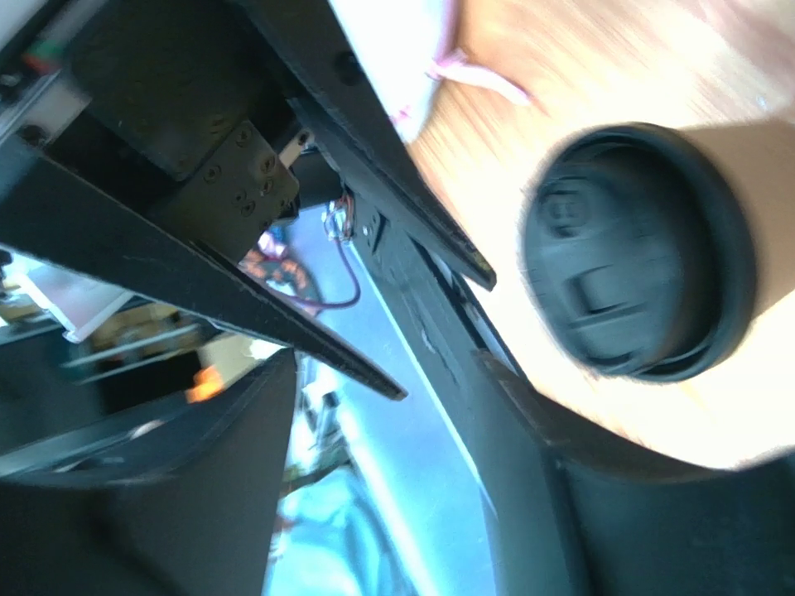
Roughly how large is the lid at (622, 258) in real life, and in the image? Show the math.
Physical size ~ 8.1 cm
Opposite edges: (581, 140), (664, 379)
Apparent size = sqrt((664 - 581)**2 + (379 - 140)**2) = 253 px
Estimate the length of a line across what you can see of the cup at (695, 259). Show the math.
Physical size ~ 7.3 cm
Opposite edges: (692, 128), (698, 373)
Apparent size = sqrt((698 - 692)**2 + (373 - 128)**2) = 245 px
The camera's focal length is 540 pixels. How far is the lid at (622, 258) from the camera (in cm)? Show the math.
Distance from the camera = focal length * physical size / apparent size = 540 * 8.1 / 253 = 17.3 cm
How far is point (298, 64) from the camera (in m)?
0.132
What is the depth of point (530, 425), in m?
0.091
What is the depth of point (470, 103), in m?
0.375
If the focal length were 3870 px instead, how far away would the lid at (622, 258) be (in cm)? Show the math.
Distance from the camera = focal length * physical size / apparent size = 3870 * 8.1 / 253 = 123.9 cm
